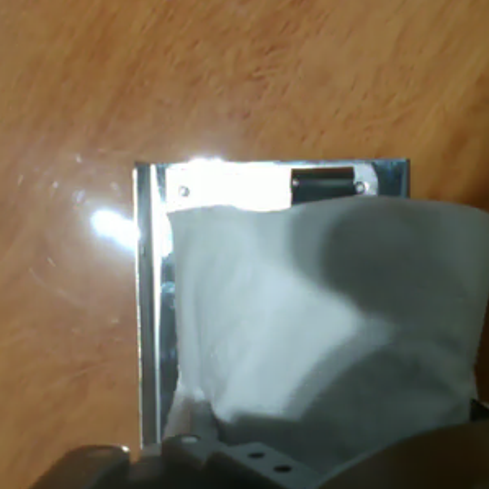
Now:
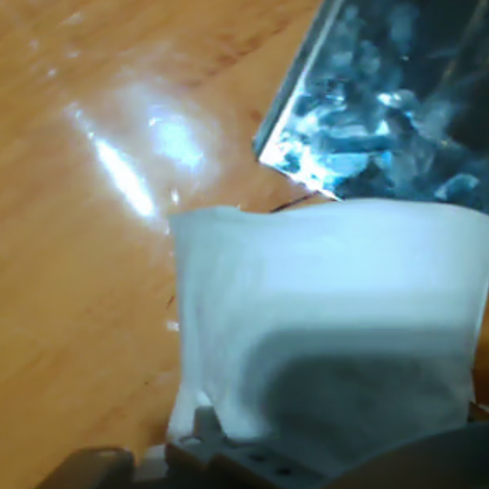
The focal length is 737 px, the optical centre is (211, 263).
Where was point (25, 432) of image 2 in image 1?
out of view
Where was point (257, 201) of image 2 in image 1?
out of view
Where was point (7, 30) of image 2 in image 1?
out of view
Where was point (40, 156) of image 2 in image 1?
out of view
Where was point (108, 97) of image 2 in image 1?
out of view
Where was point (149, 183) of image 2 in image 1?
out of view
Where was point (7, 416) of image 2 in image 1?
out of view
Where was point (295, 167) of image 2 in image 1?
out of view
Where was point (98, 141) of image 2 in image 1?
out of view
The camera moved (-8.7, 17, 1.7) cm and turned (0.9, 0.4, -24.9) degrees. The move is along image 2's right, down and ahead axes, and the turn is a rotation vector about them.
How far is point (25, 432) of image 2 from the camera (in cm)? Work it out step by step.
Match in image 1: out of view, so can't triangulate
Depth by eye ≈ 26.9 cm
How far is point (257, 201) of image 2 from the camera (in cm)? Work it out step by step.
Match in image 1: out of view, so can't triangulate
Depth by eye ≈ 26.8 cm
